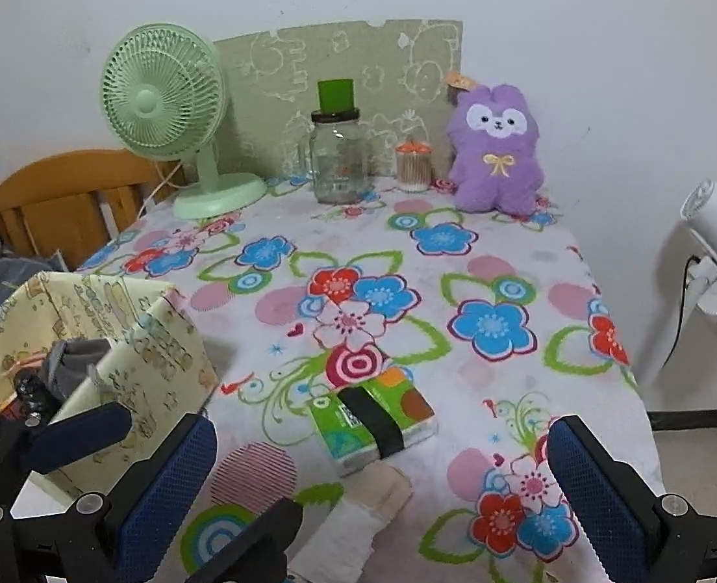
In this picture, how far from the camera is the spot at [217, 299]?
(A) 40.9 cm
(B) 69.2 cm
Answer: A
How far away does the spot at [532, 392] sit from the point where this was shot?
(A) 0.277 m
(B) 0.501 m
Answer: A
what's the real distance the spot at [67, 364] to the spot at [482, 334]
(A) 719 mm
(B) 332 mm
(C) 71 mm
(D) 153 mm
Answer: B
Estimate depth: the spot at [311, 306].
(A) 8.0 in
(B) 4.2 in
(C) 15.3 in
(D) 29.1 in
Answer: C
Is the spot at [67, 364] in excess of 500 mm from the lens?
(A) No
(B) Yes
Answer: A
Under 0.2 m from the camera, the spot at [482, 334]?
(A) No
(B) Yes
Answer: A
